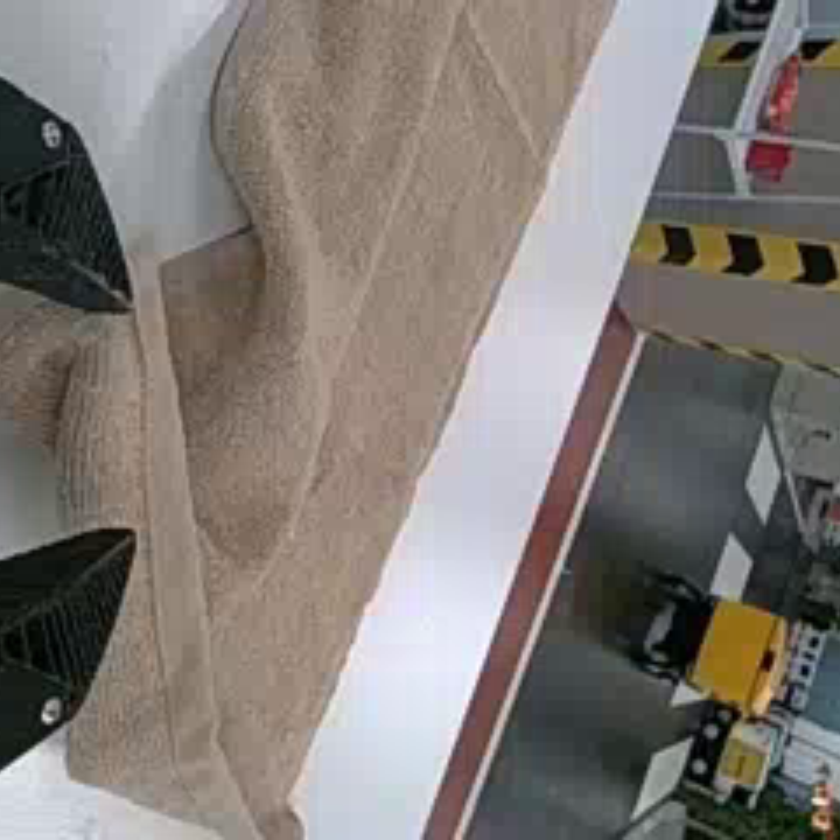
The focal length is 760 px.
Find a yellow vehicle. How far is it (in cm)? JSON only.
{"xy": [715, 642], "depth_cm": 432.3}
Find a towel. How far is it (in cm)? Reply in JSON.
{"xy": [236, 411], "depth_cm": 27.7}
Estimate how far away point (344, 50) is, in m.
0.29
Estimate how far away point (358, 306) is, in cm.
33.2
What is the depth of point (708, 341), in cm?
279.0
